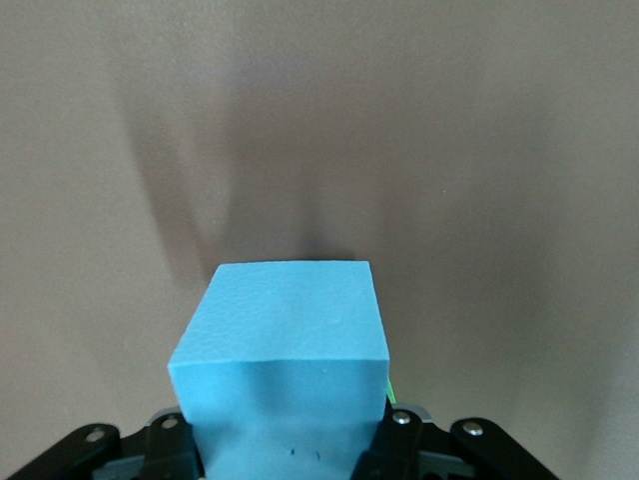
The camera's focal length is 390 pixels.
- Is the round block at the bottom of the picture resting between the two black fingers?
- The block between the black fingers isn't round; it has flat faces and straight edges.
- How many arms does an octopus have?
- Eight arms
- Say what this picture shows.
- It shows a light blue block between the black fingers of a gripper, against a plain greyish-beige surface.
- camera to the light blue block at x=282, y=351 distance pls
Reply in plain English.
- 10.0 centimetres from the camera.
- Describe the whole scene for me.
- A light blue block sits between two black gripper fingers at the bottom of the view. Behind it is a plain greyish-beige surface with soft, overlapping shadows. A small bit of bright green shows just to the right of the block.
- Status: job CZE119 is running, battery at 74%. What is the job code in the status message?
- The job code is CZE119.
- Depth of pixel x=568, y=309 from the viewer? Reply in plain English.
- It's about 17.3 centimetres away.
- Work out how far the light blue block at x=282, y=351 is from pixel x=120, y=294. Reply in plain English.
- That's roughly 9.2 centimetres.
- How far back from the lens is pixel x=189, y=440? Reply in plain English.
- Looks like 10.4 centimetres.
